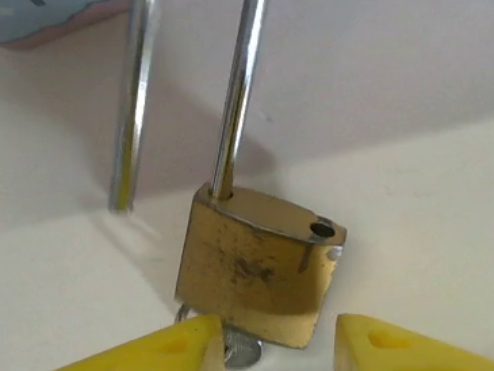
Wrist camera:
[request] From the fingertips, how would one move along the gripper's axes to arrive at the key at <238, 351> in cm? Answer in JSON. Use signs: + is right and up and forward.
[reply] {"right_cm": -0.9, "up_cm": -2.1, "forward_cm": 1.6}
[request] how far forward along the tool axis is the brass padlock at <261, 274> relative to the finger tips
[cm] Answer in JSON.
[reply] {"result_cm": 1.0}
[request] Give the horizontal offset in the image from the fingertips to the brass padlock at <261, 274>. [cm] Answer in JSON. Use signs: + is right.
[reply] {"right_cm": -0.3}
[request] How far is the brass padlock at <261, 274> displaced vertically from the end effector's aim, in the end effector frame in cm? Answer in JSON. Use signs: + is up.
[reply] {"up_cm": 0.6}
